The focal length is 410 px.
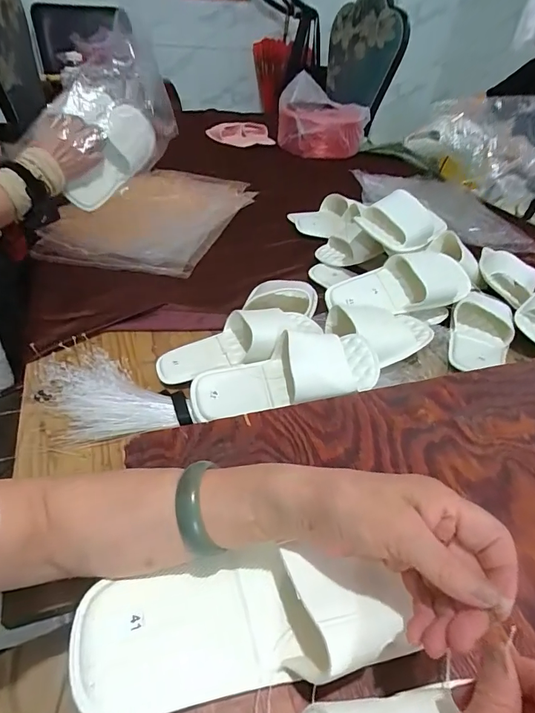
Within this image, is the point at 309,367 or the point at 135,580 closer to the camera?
the point at 135,580

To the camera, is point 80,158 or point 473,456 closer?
point 473,456

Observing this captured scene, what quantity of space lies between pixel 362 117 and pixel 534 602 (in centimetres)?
159.7

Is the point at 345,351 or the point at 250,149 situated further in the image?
the point at 250,149

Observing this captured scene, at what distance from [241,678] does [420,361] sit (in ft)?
1.56

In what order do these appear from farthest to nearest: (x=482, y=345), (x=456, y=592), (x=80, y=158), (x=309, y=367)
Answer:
1. (x=80, y=158)
2. (x=482, y=345)
3. (x=309, y=367)
4. (x=456, y=592)

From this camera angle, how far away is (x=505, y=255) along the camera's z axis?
74.5 cm

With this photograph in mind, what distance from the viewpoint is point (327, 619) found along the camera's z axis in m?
0.24

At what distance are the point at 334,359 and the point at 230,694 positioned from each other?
0.35 m

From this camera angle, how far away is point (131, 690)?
0.25 m

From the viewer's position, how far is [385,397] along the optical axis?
48.4 cm

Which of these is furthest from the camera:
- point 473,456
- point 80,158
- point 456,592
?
point 80,158

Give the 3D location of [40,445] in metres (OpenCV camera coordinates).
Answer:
(-0.251, 0.099, 0.454)

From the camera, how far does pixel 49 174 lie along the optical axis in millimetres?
701

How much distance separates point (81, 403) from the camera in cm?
47.9

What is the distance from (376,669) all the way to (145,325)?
1.668 ft

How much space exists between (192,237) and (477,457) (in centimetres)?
67.6

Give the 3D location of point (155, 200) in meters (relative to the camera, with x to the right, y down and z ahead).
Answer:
(-0.276, -0.385, 1.010)

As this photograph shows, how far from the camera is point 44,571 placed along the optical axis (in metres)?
0.30

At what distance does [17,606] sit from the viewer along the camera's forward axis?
0.33m

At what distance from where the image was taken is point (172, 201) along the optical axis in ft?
3.36

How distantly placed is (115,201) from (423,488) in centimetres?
96.5

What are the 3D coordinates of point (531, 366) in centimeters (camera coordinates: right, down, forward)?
(35.4, 1.3, 55.1)
